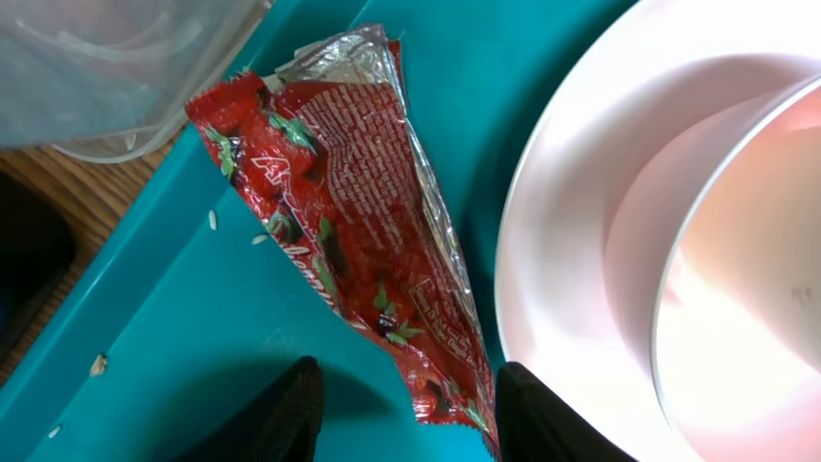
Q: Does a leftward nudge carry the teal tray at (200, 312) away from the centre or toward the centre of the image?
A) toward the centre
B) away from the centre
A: B
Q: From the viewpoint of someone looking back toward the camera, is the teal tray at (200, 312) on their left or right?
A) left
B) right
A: B
